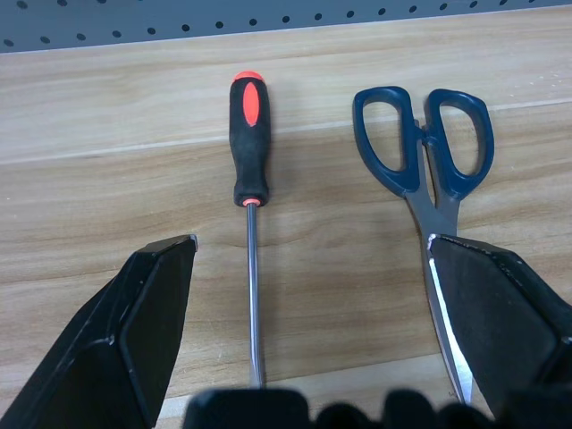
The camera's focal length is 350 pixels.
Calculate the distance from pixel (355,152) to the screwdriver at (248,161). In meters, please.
0.063m.

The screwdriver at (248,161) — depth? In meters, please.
0.181m.

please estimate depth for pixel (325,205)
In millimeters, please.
187mm.

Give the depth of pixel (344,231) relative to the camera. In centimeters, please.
18.1cm.

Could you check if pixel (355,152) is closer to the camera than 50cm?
Yes.

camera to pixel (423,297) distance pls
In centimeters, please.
16.6cm.

